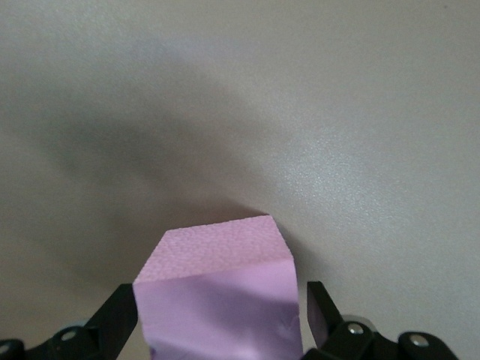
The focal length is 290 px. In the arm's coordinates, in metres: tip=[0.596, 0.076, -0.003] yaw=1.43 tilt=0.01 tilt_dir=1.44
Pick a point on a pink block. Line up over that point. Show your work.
Pink block: pixel (217, 301)
Spot straight below the gripper: (222, 285)
Offset right in the image: about 0.003 m
Offset up in the image: about 0.025 m (as if seen from straight overhead; perspective puts the point's pixel below the landing spot)
Image right, in the arm's axes = (cos(yaw), sin(yaw)) = (cos(1.43), sin(1.43)) = (0.140, 0.990)
Image up, in the arm's axes = (-sin(yaw), cos(yaw)) = (-0.990, 0.140)
Move = offset right * image right + offset up * image up = 0.003 * (0.140, 0.990) + 0.025 * (-0.990, 0.140) = (-0.024, 0.006) m
Goal = tip + move = (0.596, 0.076) + (-0.024, 0.006) = (0.572, 0.082) m
Length of the move = sqrt((-0.024)^2 + 0.006^2) = 0.025 m
Lined up already (within 0.02 m)? 0.025 >= 0.02, so no
